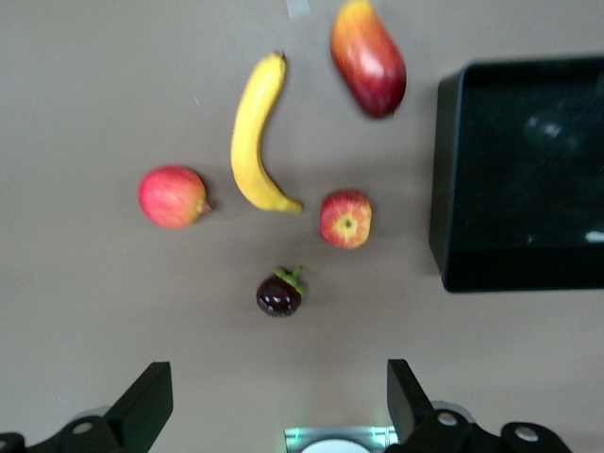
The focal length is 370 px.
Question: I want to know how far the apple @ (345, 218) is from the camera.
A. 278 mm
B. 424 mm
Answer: B

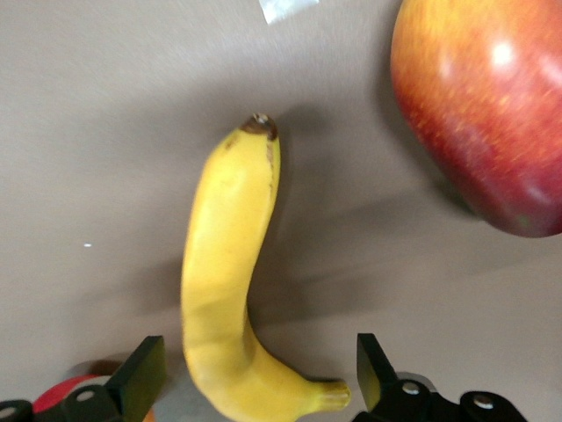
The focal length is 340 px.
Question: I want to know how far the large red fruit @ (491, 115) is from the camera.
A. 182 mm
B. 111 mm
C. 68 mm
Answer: B

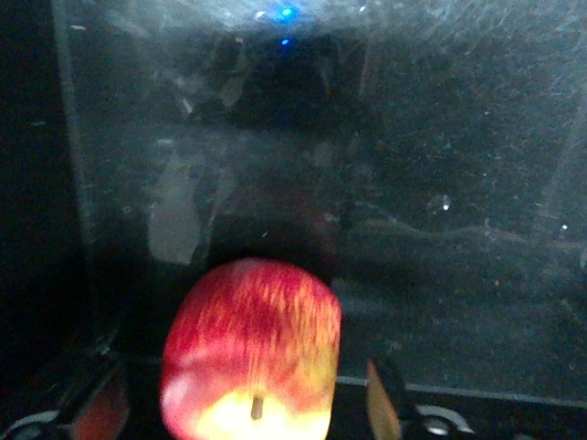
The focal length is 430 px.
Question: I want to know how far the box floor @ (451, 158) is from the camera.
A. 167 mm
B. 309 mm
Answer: A

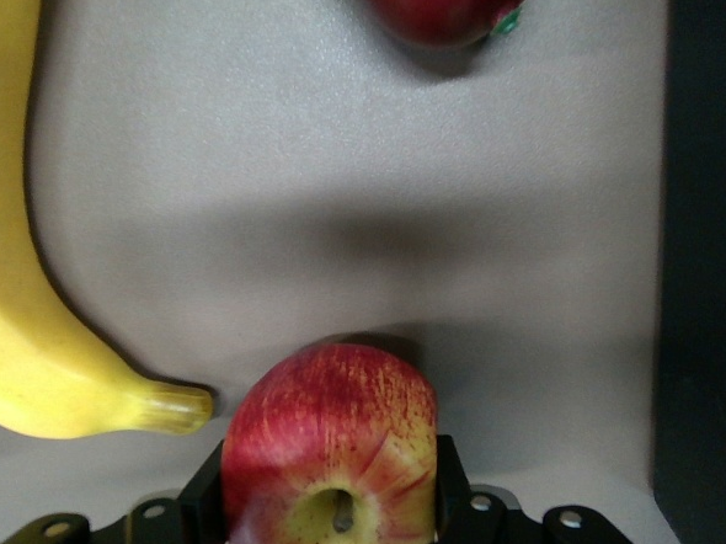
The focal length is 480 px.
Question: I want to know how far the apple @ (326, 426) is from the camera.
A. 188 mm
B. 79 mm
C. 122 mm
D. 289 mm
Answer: C

